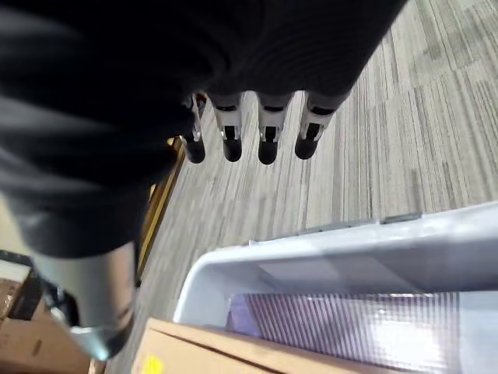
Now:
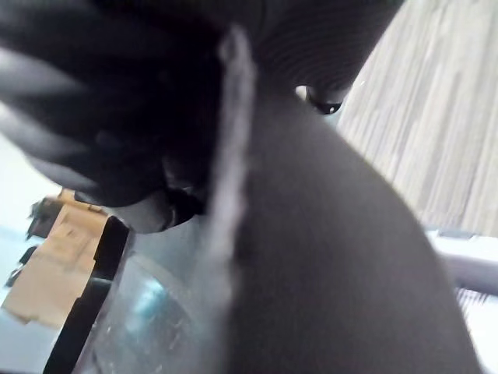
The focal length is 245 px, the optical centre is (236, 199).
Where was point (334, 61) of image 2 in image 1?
on the gripper
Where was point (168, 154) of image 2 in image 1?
moved
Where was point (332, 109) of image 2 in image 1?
on the gripper
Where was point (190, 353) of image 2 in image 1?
out of view
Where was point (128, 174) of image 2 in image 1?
on the gripper
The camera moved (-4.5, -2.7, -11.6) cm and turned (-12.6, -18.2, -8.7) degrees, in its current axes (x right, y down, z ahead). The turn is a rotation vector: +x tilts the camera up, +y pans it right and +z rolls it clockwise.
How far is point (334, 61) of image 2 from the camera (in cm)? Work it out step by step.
Match in image 1: it moves with the camera, so can't triangulate
Depth by eye: about 7.2 cm
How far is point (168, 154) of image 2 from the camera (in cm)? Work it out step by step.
Match in image 1: it moved, so can't triangulate
Depth by eye: about 6.6 cm
